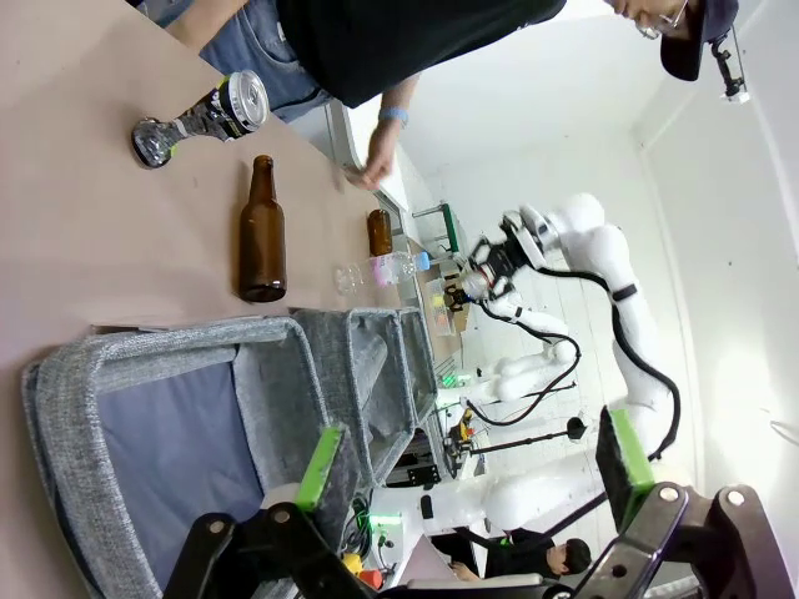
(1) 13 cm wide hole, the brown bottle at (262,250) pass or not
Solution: yes
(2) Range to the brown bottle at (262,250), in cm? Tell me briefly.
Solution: Around 49.7 cm.
